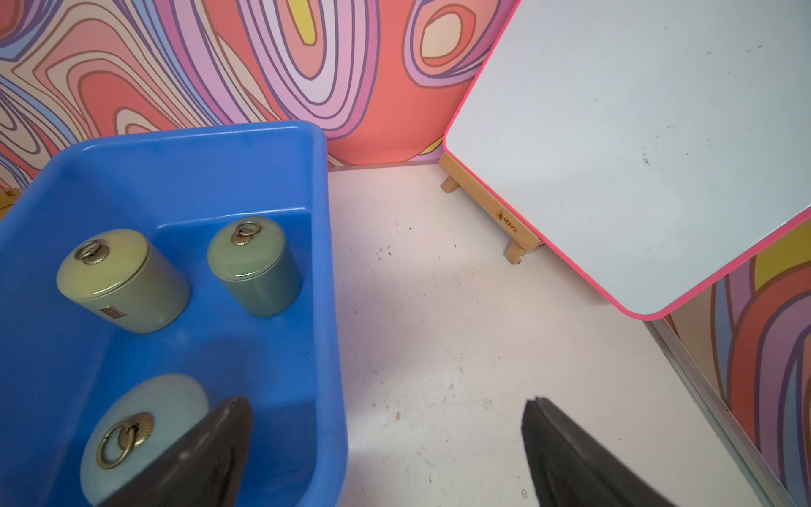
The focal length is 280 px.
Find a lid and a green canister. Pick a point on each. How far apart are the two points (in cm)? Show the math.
Lid: at (114, 252), depth ≈ 28.5 cm
Green canister: at (251, 263), depth ≈ 29.0 cm
Gap in the image plane ≈ 13.7 cm
Depth gap = 29.0 - 28.5 = 0.5 cm
Total distance = √(gap in the image plane² + depth gap²) = √(13.7² + 0.5²) = 13.7 cm
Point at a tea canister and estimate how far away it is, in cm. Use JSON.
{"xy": [116, 277], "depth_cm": 27.5}
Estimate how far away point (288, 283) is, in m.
0.33
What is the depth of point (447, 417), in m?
0.29
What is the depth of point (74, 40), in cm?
37.9
